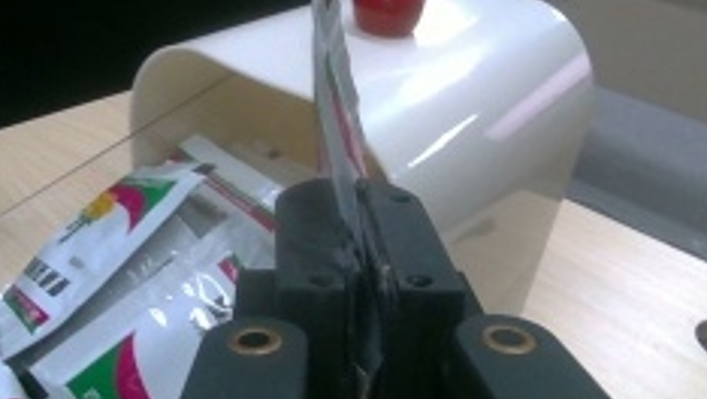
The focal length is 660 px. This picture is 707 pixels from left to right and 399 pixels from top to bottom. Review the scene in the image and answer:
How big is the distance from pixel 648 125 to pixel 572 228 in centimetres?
165.2

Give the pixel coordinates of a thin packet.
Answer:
(330, 80)

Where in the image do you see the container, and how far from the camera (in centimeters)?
(487, 113), 22.3 centimeters

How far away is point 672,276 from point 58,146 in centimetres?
48.4

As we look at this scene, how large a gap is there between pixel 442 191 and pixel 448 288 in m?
0.120

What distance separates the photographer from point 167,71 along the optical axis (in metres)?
0.239

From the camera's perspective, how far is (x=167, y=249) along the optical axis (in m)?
0.203

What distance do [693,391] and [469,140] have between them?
0.931 feet

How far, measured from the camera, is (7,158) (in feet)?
1.652

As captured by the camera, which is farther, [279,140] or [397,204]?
[279,140]

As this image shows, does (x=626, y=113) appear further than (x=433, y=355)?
Yes

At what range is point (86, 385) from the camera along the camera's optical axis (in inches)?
6.82

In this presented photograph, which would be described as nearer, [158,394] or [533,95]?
[158,394]

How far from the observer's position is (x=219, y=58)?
201 millimetres

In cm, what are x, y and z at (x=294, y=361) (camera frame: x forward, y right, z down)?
(6.8, -0.6, 1.7)

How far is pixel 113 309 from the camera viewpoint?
0.187 meters

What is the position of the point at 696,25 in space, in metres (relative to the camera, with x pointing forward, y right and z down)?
(1.464, 0.719, -0.369)

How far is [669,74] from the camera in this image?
5.026 ft

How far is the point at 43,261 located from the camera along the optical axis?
21.3cm
